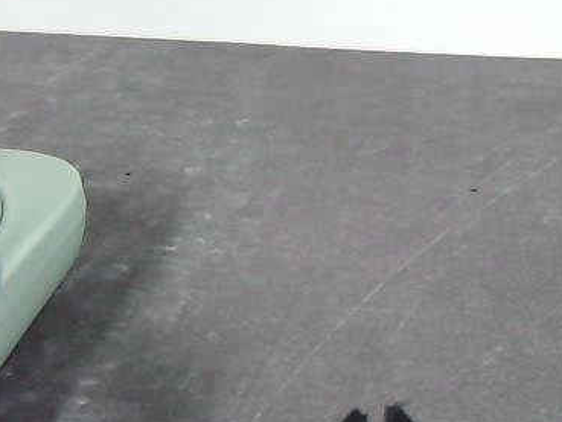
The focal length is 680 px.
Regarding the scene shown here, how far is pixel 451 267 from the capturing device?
361 millimetres

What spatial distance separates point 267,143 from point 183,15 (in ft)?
0.860

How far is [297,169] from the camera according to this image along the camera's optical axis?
46.7 centimetres

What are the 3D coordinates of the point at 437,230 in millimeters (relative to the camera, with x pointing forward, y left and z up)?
(393, -91, -11)

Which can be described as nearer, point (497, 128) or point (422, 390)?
point (422, 390)

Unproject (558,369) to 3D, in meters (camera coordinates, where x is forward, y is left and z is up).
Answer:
(0.288, -0.122, -0.070)

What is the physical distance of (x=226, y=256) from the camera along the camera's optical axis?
0.377 metres

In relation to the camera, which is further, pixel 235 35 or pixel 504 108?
pixel 235 35

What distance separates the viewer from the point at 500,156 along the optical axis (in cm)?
47.9

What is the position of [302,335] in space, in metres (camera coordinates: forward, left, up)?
(0.316, -0.010, -0.058)

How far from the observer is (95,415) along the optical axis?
28.0cm

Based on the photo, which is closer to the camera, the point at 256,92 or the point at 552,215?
the point at 552,215

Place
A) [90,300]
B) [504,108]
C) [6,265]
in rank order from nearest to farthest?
[6,265], [90,300], [504,108]

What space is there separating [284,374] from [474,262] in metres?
0.131

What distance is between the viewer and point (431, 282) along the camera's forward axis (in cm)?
34.9

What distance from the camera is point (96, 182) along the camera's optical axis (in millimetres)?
455

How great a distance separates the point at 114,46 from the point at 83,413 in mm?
480

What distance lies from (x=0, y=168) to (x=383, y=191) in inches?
8.50

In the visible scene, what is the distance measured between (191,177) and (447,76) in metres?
0.287

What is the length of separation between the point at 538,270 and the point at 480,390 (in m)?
0.103

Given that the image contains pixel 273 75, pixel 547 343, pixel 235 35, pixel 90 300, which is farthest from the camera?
pixel 235 35

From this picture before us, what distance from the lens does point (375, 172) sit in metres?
0.460

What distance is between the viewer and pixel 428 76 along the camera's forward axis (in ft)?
2.054
